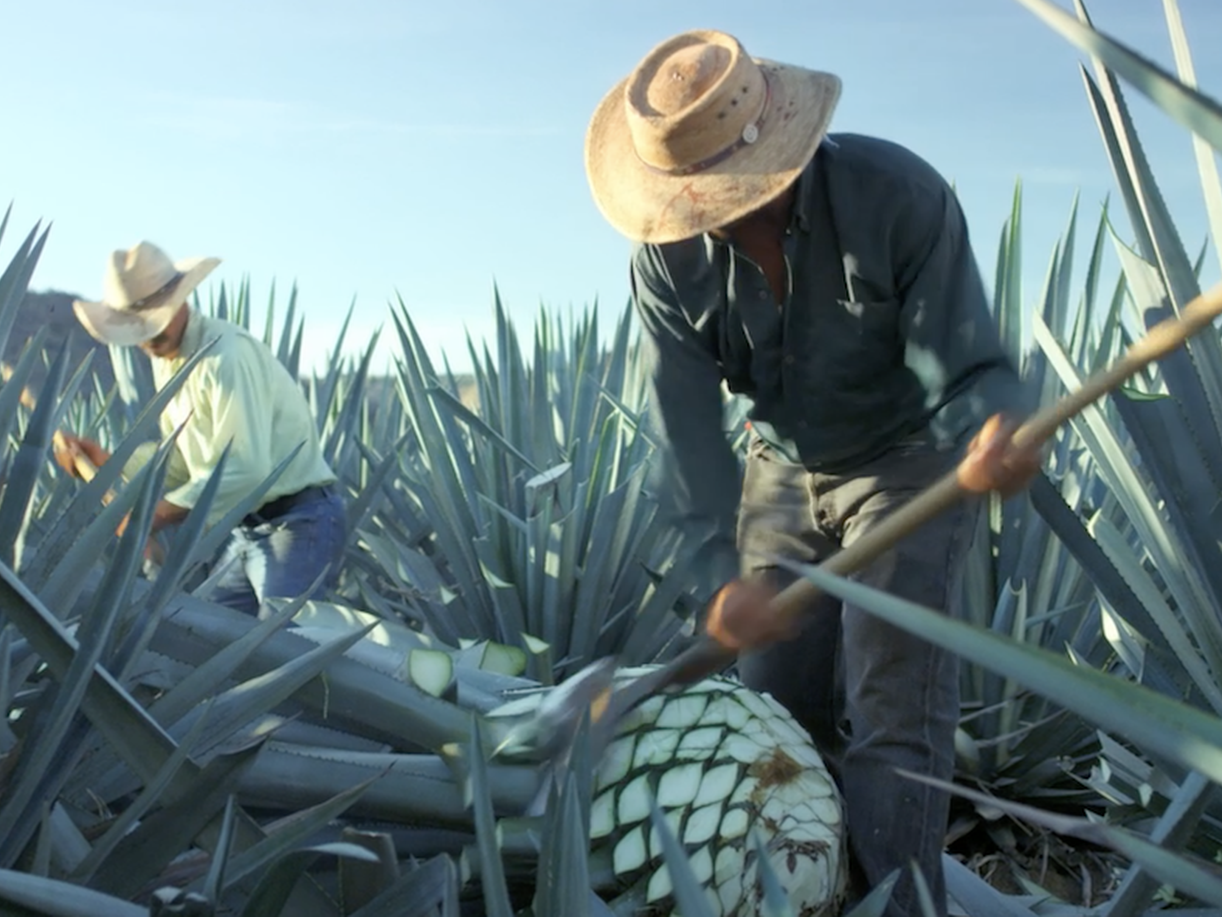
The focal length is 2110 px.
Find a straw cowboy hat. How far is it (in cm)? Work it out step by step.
Pixel: (703, 135)
Endpoints: (591, 188), (833, 76)
Size in the image = √((833 - 591)² + (188 - 76)²) = 267 px
Real size ≈ 36.0 cm
Distance from the camera = focal length × real size / size in the image = 2110 × 36.0 / 267 = 284.5 cm
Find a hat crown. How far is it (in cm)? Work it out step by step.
Pixel: (693, 101)
Endpoints: (636, 155), (748, 53)
Size in the image = √((748 - 636)² + (155 - 53)²) = 151 px
Real size ≈ 20.5 cm
Distance from the camera = focal length × real size / size in the image = 2110 × 20.5 / 151 = 286.5 cm
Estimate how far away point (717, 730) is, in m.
2.464
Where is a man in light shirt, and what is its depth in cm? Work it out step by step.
Pixel: (222, 427)
Endpoints: (123, 253), (309, 591)
Size in the image = √((309 - 123)² + (591 - 253)²) = 386 px
Real size ≈ 83.5 cm
Distance from the camera = focal length × real size / size in the image = 2110 × 83.5 / 386 = 456.4 cm
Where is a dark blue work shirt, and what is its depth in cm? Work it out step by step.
Pixel: (824, 339)
Endpoints: (659, 461), (965, 227)
Size in the image = √((965 - 659)² + (461 - 227)²) = 385 px
Real size ≈ 55.6 cm
Distance from the camera = focal length × real size / size in the image = 2110 × 55.6 / 385 = 304.7 cm
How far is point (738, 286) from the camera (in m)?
3.079
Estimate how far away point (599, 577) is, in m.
3.649
